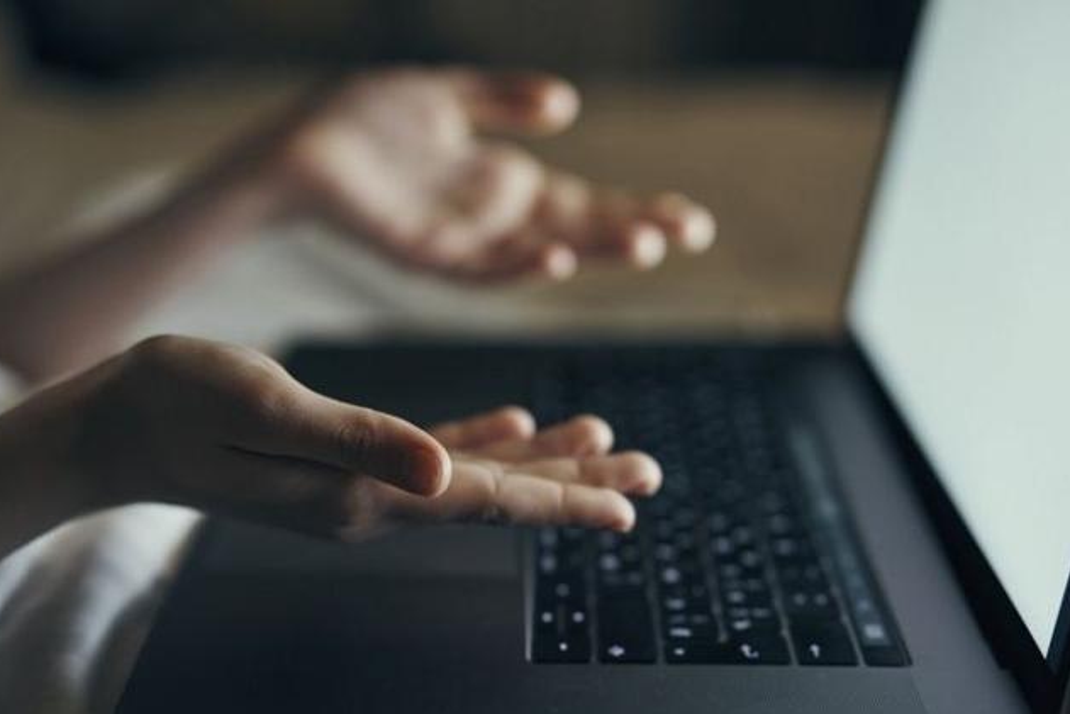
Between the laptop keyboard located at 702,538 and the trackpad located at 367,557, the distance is 10.9 cm.
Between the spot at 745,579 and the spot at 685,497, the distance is 6.0 cm.
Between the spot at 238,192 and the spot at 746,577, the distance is 29.8 cm.
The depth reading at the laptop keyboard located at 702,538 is 62.9 cm.
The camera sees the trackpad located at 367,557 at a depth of 62.0 cm.
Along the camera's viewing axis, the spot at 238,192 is 79.3 cm out.
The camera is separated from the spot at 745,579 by 60.3 cm.
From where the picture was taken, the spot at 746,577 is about 60.4 cm away.
